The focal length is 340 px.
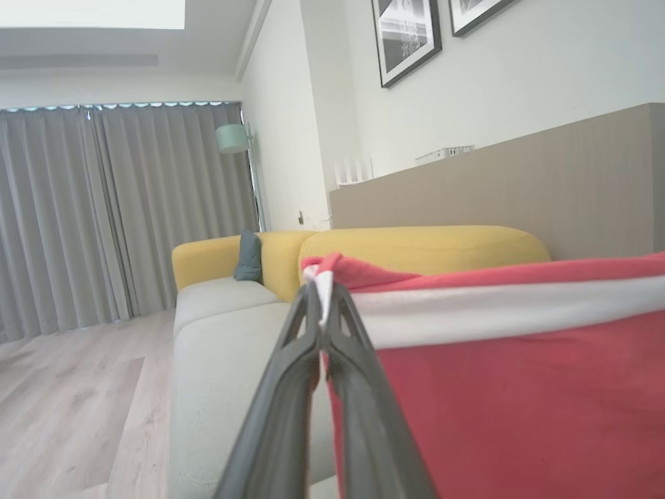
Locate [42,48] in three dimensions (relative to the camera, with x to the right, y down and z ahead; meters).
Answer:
(-2.372, -1.651, 2.636)

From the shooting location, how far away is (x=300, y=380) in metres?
0.069

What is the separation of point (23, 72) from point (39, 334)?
2.404 metres

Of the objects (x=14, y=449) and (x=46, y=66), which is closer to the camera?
(x=14, y=449)

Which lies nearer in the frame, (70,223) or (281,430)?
(281,430)

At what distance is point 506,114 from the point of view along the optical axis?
1.205 meters

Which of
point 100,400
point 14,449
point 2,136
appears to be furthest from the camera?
point 2,136

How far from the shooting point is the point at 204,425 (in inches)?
26.98

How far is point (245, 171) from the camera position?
12.348 feet

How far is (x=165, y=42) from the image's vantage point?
2.898m

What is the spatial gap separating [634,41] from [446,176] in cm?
55.0

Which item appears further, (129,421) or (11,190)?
(11,190)

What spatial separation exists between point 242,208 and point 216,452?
3.353 m

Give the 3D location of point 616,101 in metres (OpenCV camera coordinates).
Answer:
(0.748, -0.390, 0.898)

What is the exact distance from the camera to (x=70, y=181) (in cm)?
306.6

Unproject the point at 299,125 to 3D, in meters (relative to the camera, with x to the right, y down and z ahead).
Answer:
(-0.217, -0.813, 2.239)

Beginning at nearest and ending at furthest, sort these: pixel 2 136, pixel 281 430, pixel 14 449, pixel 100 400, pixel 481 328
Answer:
pixel 281 430
pixel 481 328
pixel 14 449
pixel 100 400
pixel 2 136

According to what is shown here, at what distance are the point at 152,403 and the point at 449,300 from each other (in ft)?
5.865

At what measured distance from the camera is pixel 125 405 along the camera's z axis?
1.517 meters

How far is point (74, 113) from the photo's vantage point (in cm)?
308.3

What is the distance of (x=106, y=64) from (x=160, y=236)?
1.654 metres

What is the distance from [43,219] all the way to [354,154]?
9.731 ft

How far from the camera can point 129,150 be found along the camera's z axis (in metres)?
3.288
